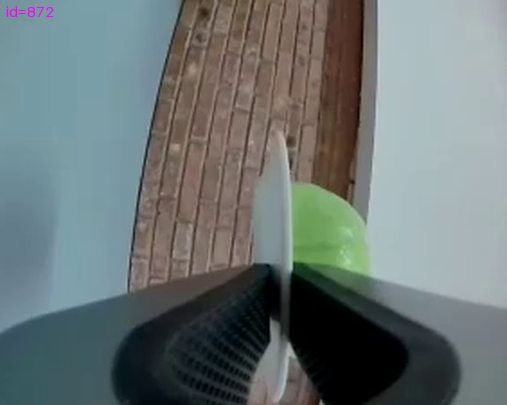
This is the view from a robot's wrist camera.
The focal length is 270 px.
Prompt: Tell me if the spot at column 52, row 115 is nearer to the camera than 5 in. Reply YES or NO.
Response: NO.

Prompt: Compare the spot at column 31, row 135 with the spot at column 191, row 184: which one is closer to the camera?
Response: spot at column 31, row 135

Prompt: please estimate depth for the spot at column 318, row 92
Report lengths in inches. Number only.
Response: 32.7

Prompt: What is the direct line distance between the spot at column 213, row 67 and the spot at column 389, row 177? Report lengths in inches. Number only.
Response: 25.2

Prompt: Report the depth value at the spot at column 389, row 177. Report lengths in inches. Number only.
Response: 29.7

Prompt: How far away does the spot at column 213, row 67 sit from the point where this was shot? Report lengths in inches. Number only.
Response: 29.9

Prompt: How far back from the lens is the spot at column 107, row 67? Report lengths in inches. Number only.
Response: 14.7

